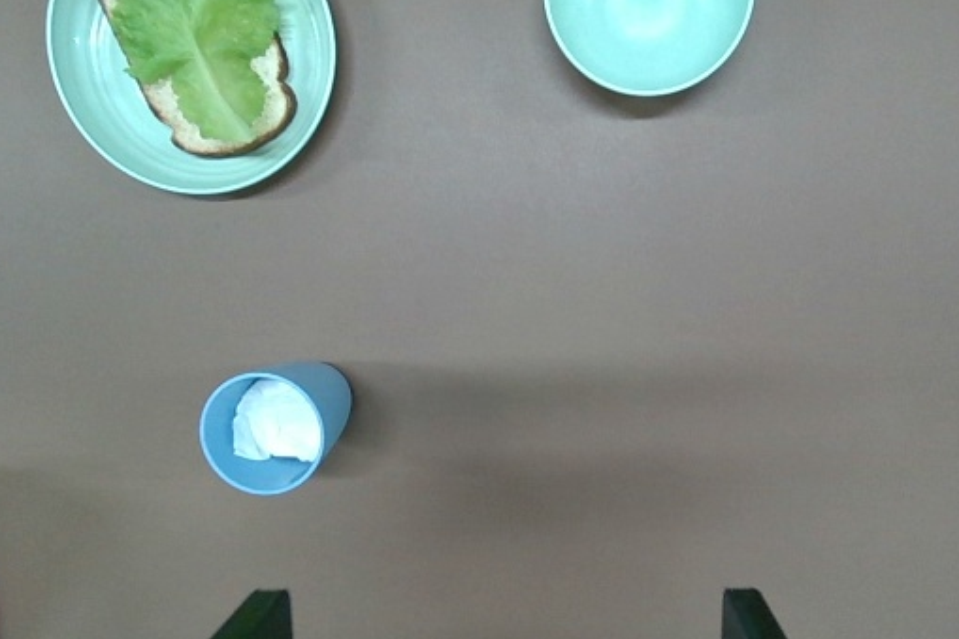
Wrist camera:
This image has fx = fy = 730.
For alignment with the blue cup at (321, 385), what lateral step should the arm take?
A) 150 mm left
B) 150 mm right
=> A
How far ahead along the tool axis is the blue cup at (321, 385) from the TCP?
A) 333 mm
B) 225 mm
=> A
